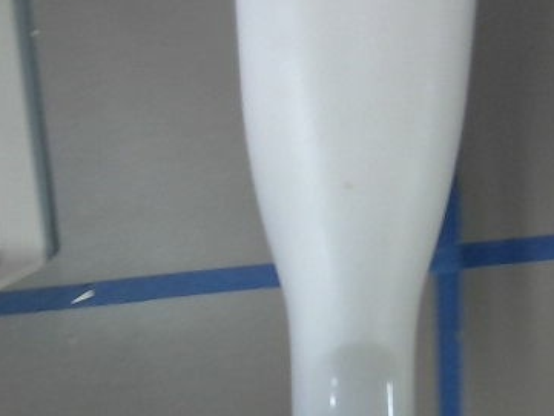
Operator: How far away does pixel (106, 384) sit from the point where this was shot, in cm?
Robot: 29.0 cm
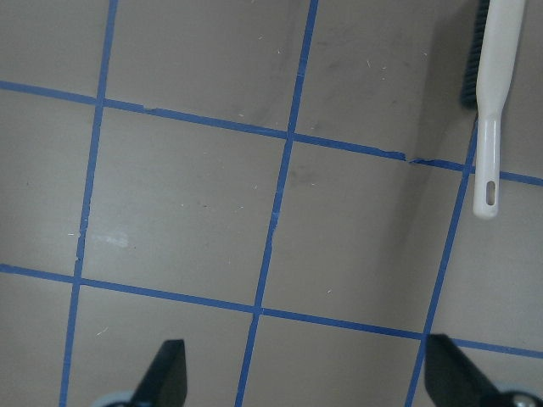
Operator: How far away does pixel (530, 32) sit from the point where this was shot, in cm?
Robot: 49.4 cm
